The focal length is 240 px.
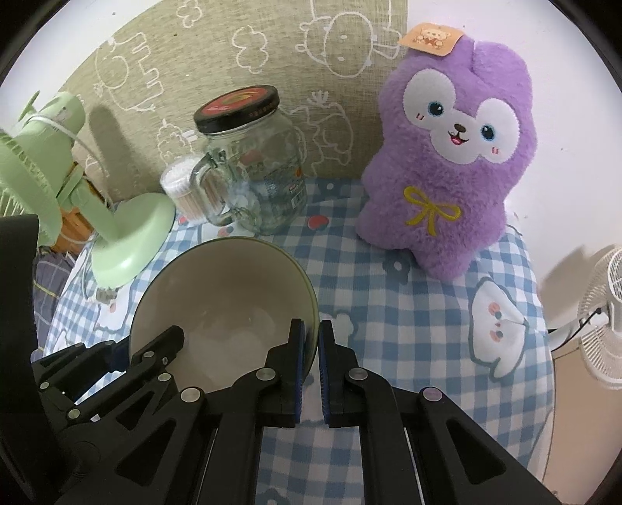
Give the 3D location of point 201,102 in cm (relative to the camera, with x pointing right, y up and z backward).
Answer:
(-12.3, 18.6, -20.3)

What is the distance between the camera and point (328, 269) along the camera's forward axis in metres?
0.221

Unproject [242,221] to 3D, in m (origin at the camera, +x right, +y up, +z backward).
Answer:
(-0.070, 0.048, -0.243)

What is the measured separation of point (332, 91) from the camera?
0.614 feet

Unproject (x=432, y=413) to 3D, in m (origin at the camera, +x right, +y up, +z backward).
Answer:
(0.037, -0.045, -0.056)

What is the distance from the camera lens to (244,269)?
0.547 feet

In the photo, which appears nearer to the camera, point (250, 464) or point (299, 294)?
point (250, 464)

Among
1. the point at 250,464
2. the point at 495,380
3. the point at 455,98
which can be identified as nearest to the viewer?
the point at 250,464

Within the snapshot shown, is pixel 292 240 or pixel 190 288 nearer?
pixel 190 288

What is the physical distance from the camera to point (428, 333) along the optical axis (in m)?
0.176

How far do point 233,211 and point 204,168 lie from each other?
0.192 ft

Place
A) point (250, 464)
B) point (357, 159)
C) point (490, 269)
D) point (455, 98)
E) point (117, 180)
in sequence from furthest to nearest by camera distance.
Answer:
point (117, 180) > point (357, 159) > point (490, 269) > point (455, 98) > point (250, 464)

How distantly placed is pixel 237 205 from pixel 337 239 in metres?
0.103

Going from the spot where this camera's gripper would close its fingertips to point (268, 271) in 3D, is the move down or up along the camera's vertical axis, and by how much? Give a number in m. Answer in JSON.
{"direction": "up", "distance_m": 0.034}

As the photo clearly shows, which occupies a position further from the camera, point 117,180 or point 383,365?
point 117,180

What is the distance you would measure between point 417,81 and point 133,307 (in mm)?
351

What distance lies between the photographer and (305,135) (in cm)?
23.7

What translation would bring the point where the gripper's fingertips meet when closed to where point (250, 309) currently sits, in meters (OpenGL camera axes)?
(-0.045, 0.005, -0.043)

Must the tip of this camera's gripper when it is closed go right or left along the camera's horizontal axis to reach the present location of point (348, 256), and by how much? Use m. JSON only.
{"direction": "right", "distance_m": 0.036}

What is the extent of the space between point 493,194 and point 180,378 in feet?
0.849

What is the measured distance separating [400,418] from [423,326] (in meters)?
0.143

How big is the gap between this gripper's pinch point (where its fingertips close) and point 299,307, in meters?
0.017

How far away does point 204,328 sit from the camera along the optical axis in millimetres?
169

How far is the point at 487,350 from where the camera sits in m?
0.155

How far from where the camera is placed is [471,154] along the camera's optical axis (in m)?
0.119

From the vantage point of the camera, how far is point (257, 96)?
0.146 m

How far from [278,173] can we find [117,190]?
377mm
